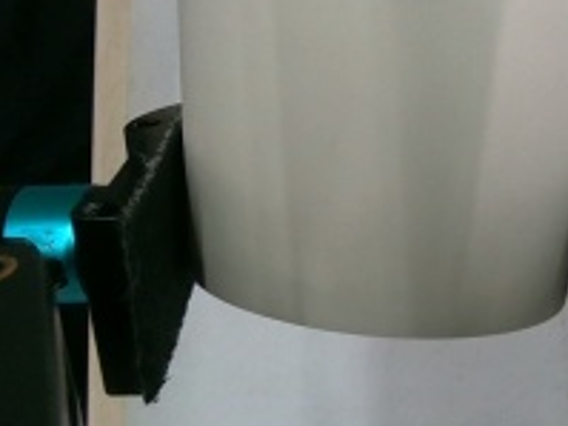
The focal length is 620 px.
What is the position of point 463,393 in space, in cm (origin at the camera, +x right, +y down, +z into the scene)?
(5.8, 5.7, 19.7)

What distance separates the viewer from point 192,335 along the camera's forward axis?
0.207 meters

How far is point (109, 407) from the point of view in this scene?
20.6 centimetres

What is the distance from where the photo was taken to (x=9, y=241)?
79mm

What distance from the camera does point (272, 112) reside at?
76mm

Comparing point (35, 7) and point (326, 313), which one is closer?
point (326, 313)

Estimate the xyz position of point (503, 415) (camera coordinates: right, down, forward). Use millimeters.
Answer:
(70, 64, 195)

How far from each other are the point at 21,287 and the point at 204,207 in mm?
28

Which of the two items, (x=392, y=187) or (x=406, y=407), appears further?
(x=406, y=407)

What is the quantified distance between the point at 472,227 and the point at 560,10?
0.092 feet

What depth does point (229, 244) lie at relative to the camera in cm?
8.8

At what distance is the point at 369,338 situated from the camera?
20.1 cm

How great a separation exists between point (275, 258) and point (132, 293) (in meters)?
0.018

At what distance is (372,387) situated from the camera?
0.200 m

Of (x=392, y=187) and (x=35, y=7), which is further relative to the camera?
(x=35, y=7)

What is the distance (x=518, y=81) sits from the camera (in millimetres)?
71
